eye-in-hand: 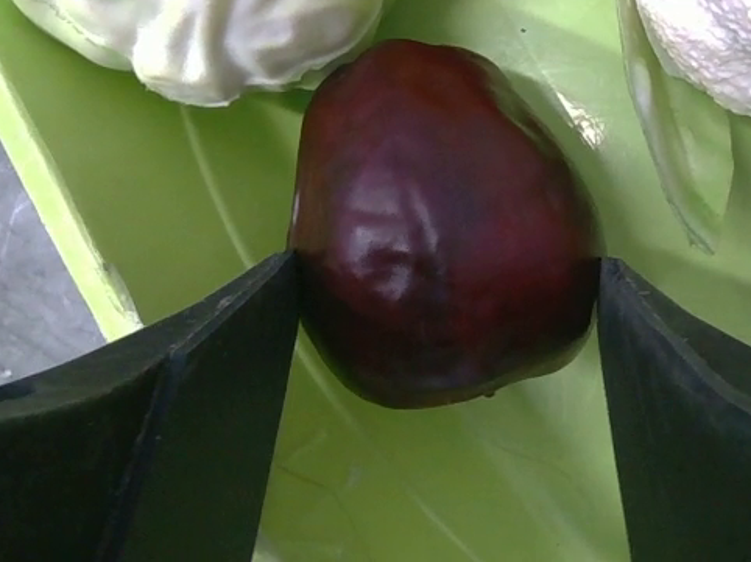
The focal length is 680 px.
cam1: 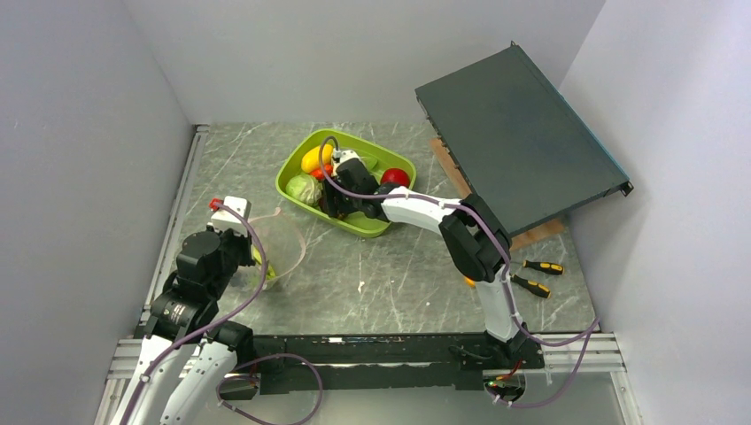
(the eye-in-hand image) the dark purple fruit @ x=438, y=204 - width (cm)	6.4
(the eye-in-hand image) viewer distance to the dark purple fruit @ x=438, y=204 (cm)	13.0
